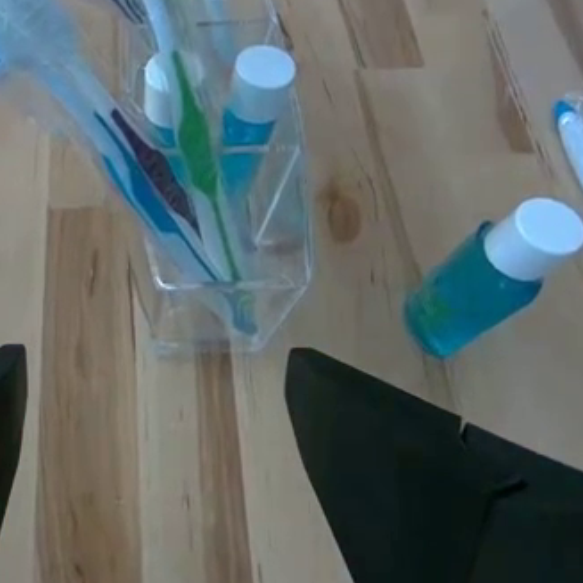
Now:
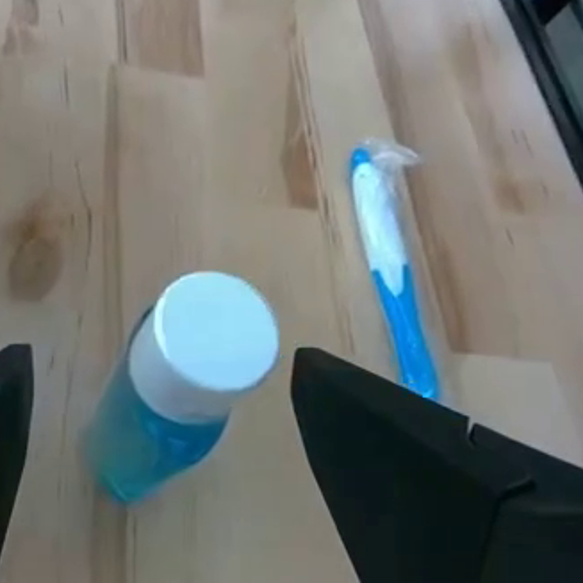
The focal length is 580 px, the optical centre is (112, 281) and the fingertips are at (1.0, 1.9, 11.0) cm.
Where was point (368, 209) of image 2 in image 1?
[577, 147]
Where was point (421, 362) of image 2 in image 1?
out of view
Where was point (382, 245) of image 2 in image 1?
out of view
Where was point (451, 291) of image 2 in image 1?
out of view
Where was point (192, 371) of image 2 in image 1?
[541, 249]
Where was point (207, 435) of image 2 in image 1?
[532, 290]
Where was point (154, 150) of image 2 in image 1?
[402, 129]
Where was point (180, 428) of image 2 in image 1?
[520, 284]
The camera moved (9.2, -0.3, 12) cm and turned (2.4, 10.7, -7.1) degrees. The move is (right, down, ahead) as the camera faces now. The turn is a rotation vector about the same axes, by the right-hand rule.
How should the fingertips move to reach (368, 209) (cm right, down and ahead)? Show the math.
Match in image 1: (577, 147)
Lens distortion: too large to triangulate
Depth ~ 23.0 cm
Right of the camera = (x - centre x) * depth / focal length = (368 - 112) * 23.0 / 580 = 10.2 cm
Down from the camera = (y - centre y) * depth / focal length = (209 - 281) * 23.0 / 580 = -2.9 cm
Offset = (right, down, depth) - fingertips = (10.2, -2.9, 23.0) - (1.0, 1.9, 11.0) = (9.2, -4.8, 12.0) cm
Would closing now pinch that exact spot? no
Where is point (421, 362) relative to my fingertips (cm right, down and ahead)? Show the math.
Match in image 1: out of view, so can't triangulate
Depth ~ 20.1 cm
Right of the camera = (x - centre x) * depth / focal length = (421 - 112) * 20.1 / 580 = 10.7 cm
Down from the camera = (y - centre y) * depth / focal length = (362 - 281) * 20.1 / 580 = 2.8 cm
Offset = (right, down, depth) - fingertips = (10.7, 2.8, 20.1) - (1.0, 1.9, 11.0) = (9.7, 0.9, 9.1) cm
Would closing now pinch that exact spot? no
